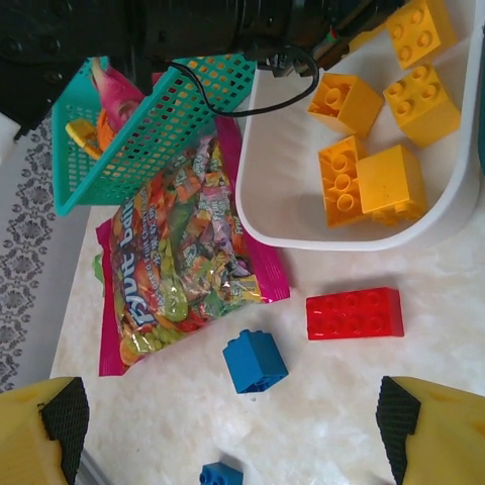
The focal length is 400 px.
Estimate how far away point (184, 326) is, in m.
0.382
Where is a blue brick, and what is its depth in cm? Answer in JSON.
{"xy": [256, 361], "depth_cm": 30.6}
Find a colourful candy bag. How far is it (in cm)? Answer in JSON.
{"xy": [177, 263], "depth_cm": 37.9}
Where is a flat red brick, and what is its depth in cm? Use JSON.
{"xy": [354, 312], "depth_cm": 26.9}
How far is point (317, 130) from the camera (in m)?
0.345
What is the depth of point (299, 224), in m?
0.332
